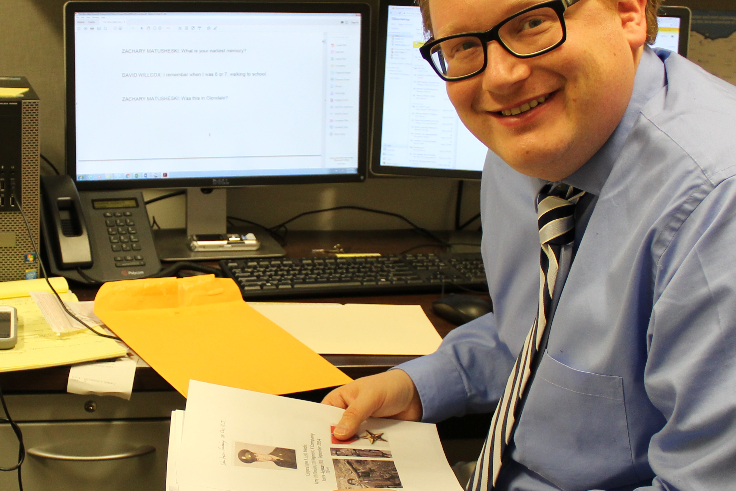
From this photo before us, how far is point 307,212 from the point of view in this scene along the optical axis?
1962 millimetres

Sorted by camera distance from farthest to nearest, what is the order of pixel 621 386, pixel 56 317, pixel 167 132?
1. pixel 167 132
2. pixel 56 317
3. pixel 621 386

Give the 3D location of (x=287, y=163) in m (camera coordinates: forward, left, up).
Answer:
(1.78, 0.14, 0.14)

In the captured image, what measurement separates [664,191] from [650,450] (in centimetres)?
23

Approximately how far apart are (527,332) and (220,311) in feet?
1.49

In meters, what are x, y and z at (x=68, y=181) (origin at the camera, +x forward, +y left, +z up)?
(1.60, 0.49, 0.11)

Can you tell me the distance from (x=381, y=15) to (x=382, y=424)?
2.71 feet

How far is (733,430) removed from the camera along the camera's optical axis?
868 millimetres

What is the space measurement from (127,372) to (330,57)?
76 centimetres

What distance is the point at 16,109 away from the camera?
1445 millimetres

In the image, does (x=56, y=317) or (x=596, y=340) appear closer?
(x=596, y=340)

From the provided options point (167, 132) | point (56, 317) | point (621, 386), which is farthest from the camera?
point (167, 132)

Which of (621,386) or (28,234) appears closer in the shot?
(621,386)

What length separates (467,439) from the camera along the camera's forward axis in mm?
1410

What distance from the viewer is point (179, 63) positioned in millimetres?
1678

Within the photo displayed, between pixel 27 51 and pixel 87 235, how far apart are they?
1.42ft

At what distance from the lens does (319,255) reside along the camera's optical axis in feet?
5.78

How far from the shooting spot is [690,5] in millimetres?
2037

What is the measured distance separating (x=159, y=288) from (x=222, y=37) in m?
0.49

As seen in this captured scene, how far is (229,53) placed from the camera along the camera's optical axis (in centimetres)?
170

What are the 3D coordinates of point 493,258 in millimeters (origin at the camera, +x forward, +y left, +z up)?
(1328, -156, -17)

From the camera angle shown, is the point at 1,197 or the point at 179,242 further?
the point at 179,242

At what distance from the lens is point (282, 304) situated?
4.97ft
